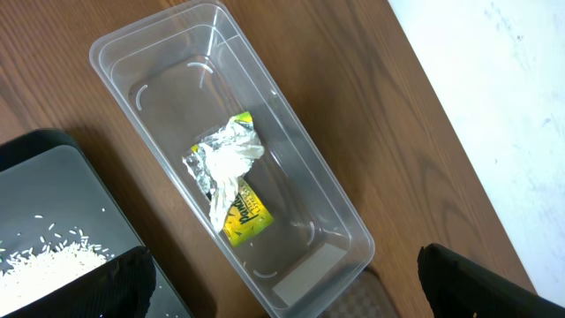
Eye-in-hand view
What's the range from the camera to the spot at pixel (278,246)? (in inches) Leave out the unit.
14.9

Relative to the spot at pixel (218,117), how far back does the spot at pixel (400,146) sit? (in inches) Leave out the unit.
4.1

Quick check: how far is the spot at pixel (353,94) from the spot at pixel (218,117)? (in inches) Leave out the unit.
8.4

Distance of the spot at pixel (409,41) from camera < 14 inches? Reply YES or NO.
NO

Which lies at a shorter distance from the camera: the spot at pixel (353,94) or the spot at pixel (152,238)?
spot at pixel (152,238)

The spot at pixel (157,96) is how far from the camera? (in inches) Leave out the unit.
13.4

